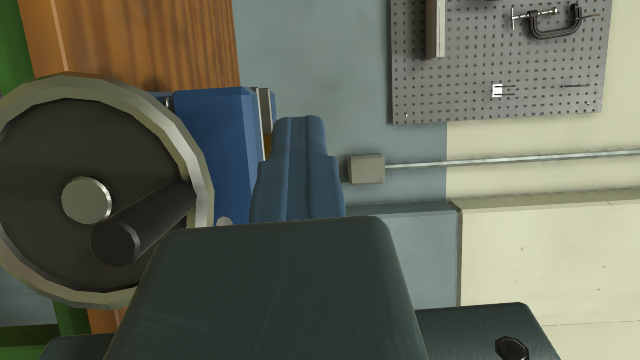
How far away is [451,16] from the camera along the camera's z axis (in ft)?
3.504

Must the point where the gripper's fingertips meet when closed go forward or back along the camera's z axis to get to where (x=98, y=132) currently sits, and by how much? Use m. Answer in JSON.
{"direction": "forward", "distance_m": 0.063}

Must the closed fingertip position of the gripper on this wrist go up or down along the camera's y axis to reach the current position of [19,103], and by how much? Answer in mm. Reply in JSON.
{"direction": "up", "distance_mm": 24}

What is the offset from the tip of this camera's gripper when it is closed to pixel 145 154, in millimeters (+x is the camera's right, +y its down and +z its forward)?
(-99, 5, 66)

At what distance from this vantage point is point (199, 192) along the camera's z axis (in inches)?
9.19

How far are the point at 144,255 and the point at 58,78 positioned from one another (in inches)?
4.65

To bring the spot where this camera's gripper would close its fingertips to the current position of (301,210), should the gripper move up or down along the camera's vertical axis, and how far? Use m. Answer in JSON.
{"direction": "down", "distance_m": 0.029}

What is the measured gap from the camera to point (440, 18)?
38.49 inches

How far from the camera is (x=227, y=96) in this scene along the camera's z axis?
0.877 ft

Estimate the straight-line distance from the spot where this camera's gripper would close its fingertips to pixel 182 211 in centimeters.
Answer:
8.9

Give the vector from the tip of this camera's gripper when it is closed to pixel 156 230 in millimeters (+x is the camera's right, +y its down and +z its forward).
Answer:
(-67, 44, 9)

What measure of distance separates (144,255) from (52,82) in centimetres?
11.7

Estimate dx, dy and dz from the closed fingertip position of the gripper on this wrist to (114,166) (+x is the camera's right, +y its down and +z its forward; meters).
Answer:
(-0.119, 0.012, 0.068)

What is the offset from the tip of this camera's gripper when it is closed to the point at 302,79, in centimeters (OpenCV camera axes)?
(-4.3, -28.0, 96.2)

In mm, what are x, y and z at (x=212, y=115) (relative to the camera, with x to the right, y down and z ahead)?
(-77, -46, 270)

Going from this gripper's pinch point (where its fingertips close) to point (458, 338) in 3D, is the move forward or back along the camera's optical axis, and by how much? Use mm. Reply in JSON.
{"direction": "back", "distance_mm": 108}

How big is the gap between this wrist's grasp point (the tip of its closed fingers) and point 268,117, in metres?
0.218

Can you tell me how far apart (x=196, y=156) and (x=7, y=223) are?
5.27 inches

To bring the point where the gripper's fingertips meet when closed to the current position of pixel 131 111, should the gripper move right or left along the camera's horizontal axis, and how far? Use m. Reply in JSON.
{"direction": "left", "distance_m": 0.102}

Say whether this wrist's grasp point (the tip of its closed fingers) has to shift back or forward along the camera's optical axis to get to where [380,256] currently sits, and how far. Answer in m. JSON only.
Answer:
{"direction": "back", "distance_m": 0.123}
